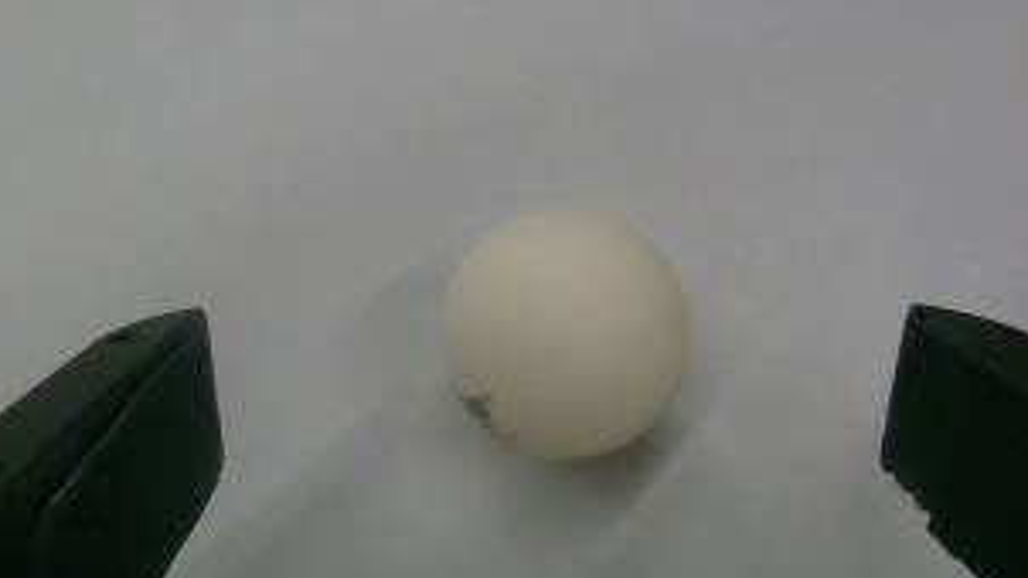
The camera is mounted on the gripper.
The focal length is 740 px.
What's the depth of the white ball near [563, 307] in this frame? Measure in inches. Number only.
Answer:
4.1
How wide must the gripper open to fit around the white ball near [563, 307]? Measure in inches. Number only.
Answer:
1.4
